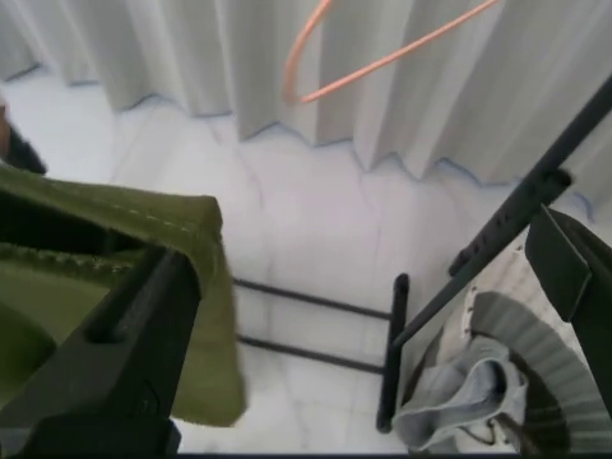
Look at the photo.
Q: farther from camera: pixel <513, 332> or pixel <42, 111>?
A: pixel <42, 111>
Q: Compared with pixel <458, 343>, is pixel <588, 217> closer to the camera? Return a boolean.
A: false
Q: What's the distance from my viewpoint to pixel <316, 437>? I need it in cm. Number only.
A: 94.9
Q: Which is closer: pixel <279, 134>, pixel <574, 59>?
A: pixel <574, 59>
